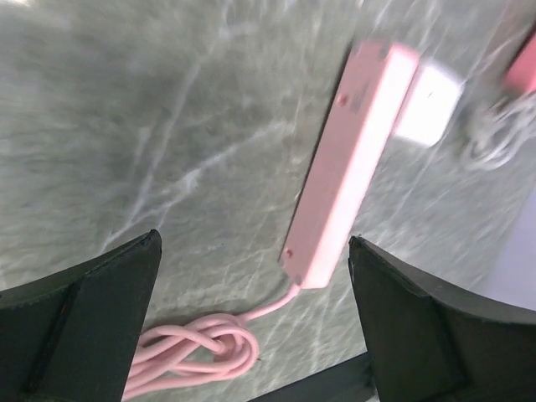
Prompt: Guess how far the pink power strip near (378, 71) is from the lens. Measure in m.
Response: 0.223

Prompt: At what distance from the camera does the white cube socket near (436, 88) appear in m?
Response: 0.241

Prompt: In the photo, does the pink power strip near (378, 71) appear to the left of the hand?
Response: No.

Prompt: You're trying to reach the white cube socket near (436, 88). Move left or right?
Response: right

